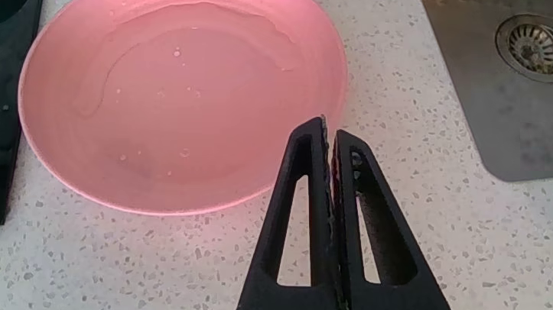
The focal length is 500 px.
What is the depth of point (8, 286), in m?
0.264
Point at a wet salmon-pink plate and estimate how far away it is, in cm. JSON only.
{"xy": [183, 84], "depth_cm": 33.2}
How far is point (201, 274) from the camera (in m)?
0.267
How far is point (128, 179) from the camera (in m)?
0.282
